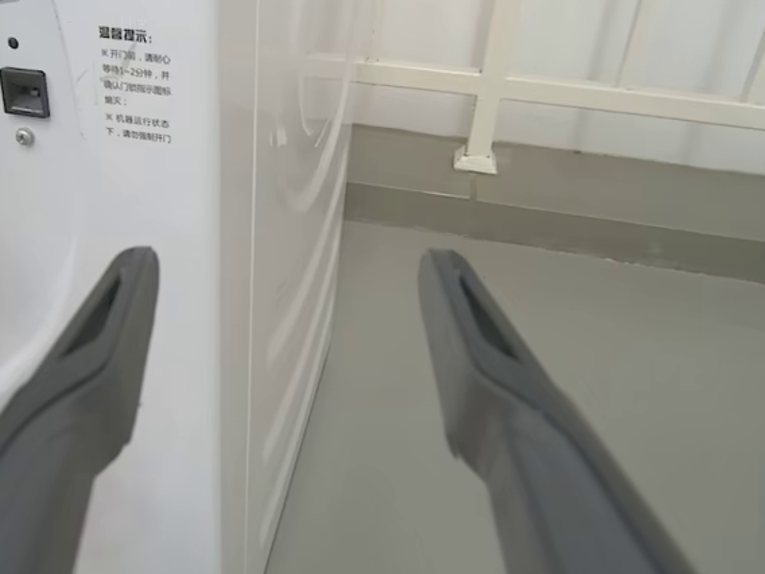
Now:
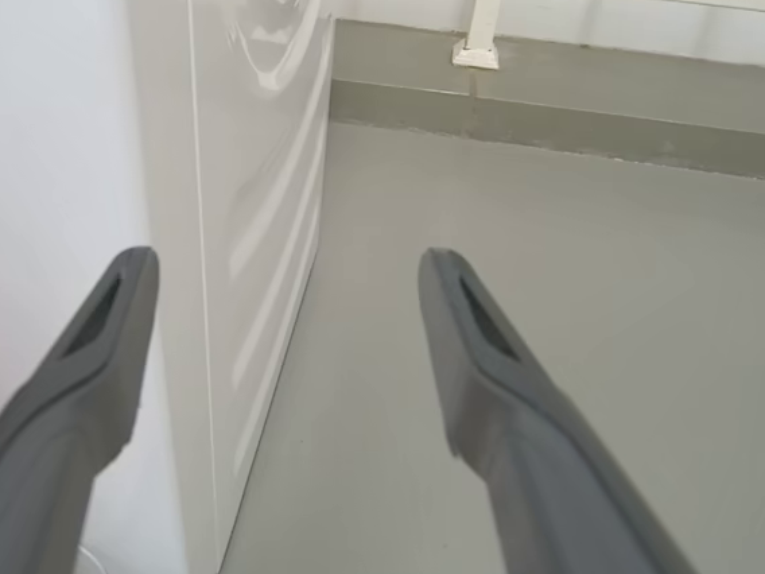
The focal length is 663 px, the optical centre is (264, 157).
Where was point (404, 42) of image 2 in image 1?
[409, 147]
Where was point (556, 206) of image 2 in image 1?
[552, 305]
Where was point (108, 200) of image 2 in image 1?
[191, 307]
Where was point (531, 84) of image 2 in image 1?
[527, 187]
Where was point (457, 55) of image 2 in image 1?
[458, 161]
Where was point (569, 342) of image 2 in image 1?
hidden
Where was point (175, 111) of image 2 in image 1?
[240, 240]
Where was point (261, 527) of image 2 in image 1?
out of view
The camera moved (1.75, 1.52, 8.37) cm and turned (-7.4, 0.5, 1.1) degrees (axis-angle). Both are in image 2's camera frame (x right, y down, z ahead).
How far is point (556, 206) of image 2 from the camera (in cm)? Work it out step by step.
Same point in image 1: (552, 305)
Lens distortion: small
Corrected for the turn = (552, 305) rotated by (7.4, -0.5, -1.1) degrees = (542, 211)
Disparity in x = 542 - 556 = -14 px
Pixels from centre = 542 - 264 = 278 px
Depth = (focal length · move right - pixels from centre · move ahead) / disparity = (663 · 1.75 - 278 · 8.37) / (-14) = (1160.25 - 2326.86) / (-14) = -1166.61 / (-14) = 83.3 cm
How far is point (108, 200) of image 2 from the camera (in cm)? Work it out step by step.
Same point in image 1: (191, 307)
Lens distortion: small
Corrected for the turn = (191, 307) rotated by (7.4, -0.5, -1.1) degrees = (189, 221)
Disparity in x = 189 - 108 = 81 px
Pixels from centre = 189 - 264 = -75 px
Depth = (focal length · move right - pixels from centre · move ahead) / disparity = (663 · 1.75 - (-75) · 8.37) / 81 = (1160.25 - (-627.75)) / 81 = 1788 / 81 = 22.1 cm
